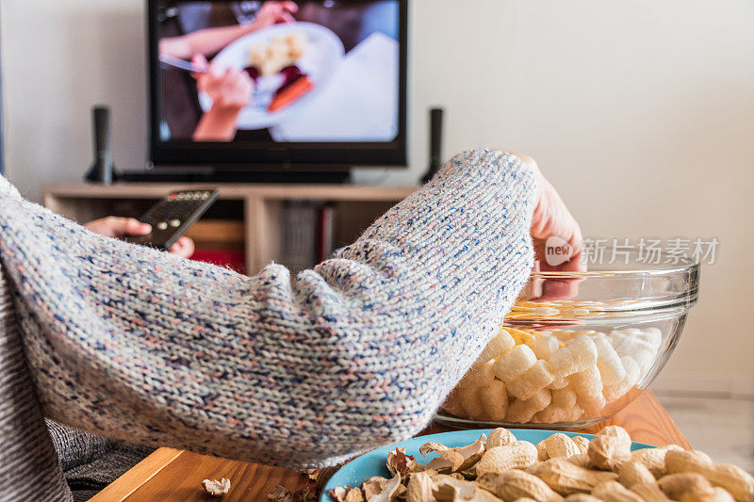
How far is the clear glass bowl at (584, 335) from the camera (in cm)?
50.5
